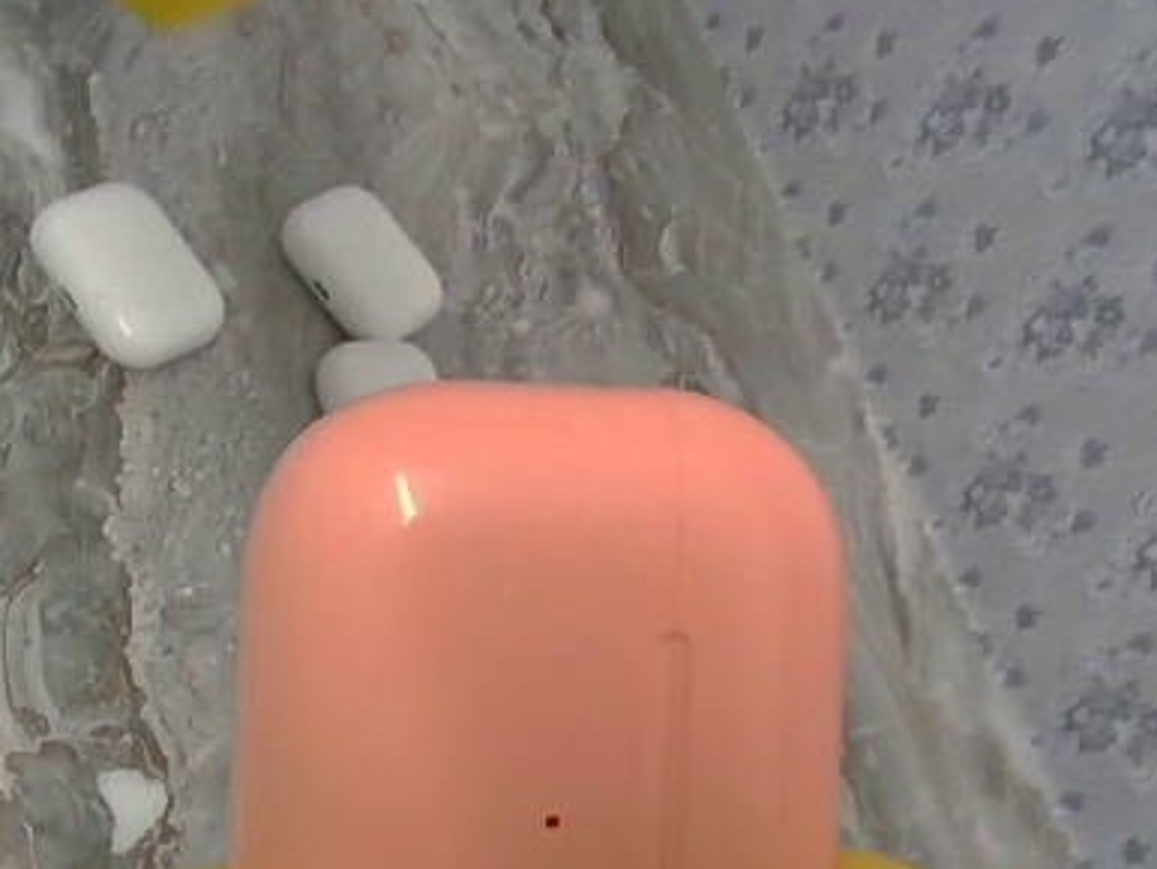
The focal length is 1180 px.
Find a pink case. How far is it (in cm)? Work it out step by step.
Position in the image: (535, 837)
Opposite edges: (239, 784), (835, 807)
Span in the image = sqrt((835 - 239)^2 + (807 - 784)^2) = 596 px
Real span: about 4.1 cm
Depth = focal length * real span / span in the image = 1180 * 4.1 / 596 = 8.1 cm
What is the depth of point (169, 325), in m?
0.358
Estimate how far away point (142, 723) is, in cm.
32.2
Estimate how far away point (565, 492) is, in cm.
7.7
